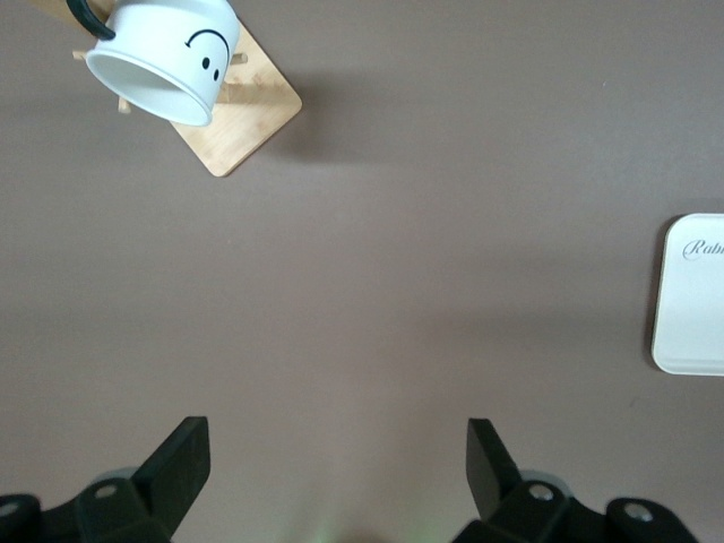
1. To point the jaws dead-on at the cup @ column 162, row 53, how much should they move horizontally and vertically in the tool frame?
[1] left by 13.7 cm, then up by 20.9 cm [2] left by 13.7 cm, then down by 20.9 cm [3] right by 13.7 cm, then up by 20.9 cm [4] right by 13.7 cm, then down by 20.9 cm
1
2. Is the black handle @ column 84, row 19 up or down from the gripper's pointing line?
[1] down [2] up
2
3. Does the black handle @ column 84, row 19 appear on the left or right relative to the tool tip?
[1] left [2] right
1
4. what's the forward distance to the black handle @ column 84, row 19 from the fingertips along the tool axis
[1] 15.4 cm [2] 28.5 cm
1
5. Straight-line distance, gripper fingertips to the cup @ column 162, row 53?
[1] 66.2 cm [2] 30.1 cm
2
